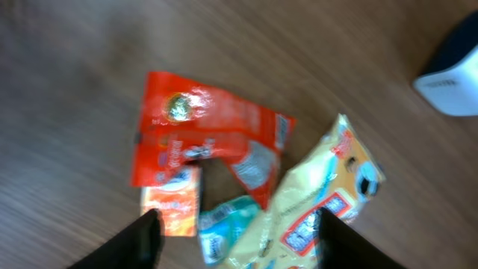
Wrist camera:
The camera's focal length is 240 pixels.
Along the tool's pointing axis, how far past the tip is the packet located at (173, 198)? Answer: Roughly 4.5 in
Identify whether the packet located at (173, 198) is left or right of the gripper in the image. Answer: Left
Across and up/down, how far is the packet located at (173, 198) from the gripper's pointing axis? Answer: 2.5 in left / 3.5 in down
